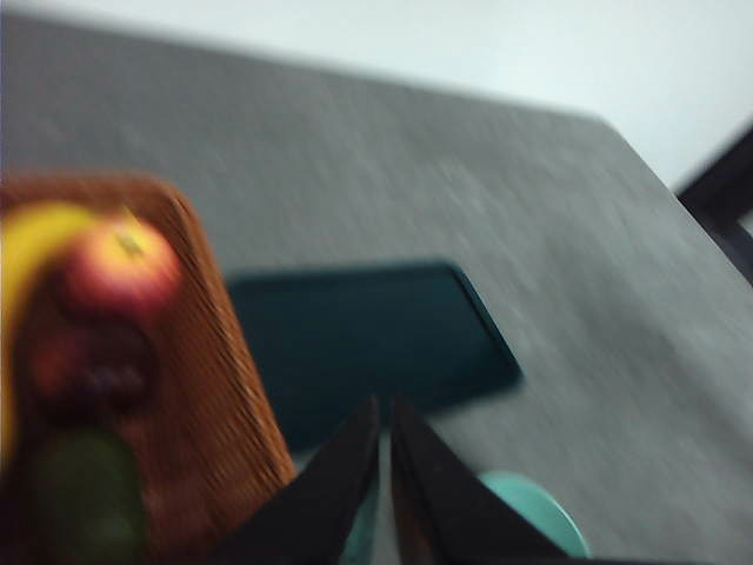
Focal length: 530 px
<question>how far is the avocado at column 88, row 494 off the gripper centerline, left or right?
a: right by 14.9 centimetres b: left by 14.9 centimetres</question>
<answer>b: left by 14.9 centimetres</answer>
<question>How far ahead of the fingertips is the basket at column 206, row 341, measured along the gripper's pointing direction?
a: 3.3 centimetres b: 22.3 centimetres c: 6.2 centimetres d: 11.8 centimetres</question>
<answer>b: 22.3 centimetres</answer>
<question>Would lining up on the basket at column 206, row 341 mean heading right?
a: Yes b: No</question>
<answer>b: No</answer>
<question>How far forward, along the gripper's axis, is the avocado at column 88, row 494 from the tips of the jaws?
a: 10.9 centimetres b: 5.3 centimetres c: 7.6 centimetres</question>
<answer>a: 10.9 centimetres</answer>
<question>Along the hand's up/down axis, how far is the avocado at column 88, row 494 from the gripper's pointing line?
a: down by 12.2 centimetres b: up by 12.2 centimetres</question>
<answer>a: down by 12.2 centimetres</answer>
